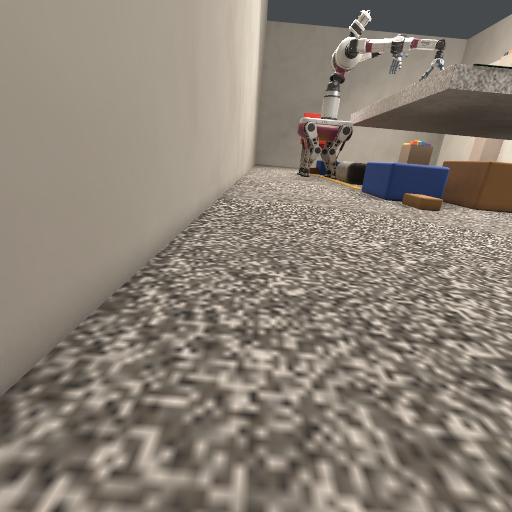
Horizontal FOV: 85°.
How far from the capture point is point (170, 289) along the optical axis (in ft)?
1.027

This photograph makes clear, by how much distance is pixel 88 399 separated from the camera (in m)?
0.170

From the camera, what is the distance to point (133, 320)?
9.90 inches

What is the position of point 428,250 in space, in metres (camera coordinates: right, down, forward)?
(0.347, -0.011, 0.564)

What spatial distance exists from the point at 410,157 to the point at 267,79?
3.658 metres

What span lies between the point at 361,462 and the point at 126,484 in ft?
0.384

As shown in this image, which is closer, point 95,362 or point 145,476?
point 145,476

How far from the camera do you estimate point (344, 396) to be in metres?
0.190

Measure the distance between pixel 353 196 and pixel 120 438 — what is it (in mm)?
1467

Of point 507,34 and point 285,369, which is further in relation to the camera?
point 507,34

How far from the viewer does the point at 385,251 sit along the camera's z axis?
0.531 metres

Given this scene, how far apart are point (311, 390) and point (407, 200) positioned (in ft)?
4.212

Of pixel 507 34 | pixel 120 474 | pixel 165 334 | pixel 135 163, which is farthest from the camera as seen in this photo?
pixel 507 34

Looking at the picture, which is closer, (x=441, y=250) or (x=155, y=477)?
(x=155, y=477)

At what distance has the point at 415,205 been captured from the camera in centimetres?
118.6

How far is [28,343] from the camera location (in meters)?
0.185

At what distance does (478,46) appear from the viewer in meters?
5.263

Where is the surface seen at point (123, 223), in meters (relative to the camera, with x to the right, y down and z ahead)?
(-0.143, -0.035, 0.302)

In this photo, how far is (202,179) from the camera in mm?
694

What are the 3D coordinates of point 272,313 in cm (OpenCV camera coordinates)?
(1.7, 5.8, 28.3)

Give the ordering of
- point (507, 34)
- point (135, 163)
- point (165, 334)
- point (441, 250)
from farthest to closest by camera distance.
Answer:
1. point (507, 34)
2. point (441, 250)
3. point (135, 163)
4. point (165, 334)

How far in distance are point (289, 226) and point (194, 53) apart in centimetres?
38.9

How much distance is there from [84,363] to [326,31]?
7.203m
